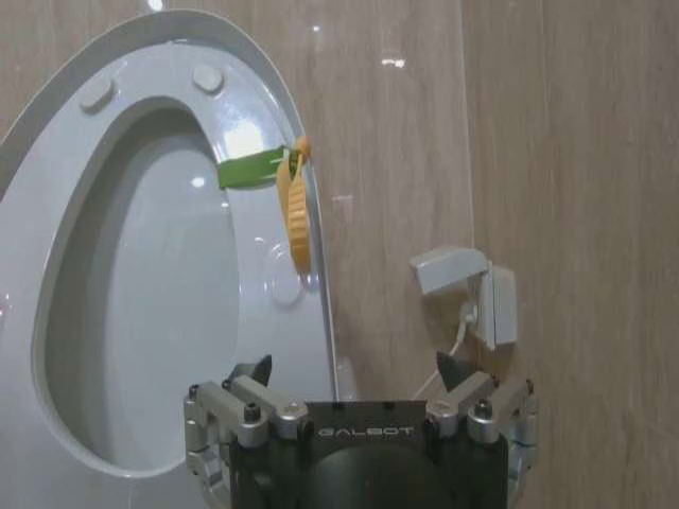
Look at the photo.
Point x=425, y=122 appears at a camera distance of 64.1 centimeters.
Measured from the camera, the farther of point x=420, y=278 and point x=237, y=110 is point x=420, y=278.
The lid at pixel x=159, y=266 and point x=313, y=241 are 20.4 centimeters apart.
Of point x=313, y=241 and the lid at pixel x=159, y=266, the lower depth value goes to point x=313, y=241.
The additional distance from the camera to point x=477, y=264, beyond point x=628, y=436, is 20.8 centimeters.
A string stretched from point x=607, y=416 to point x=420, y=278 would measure 27.1 centimeters.
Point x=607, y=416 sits 36.7 centimeters from the camera.
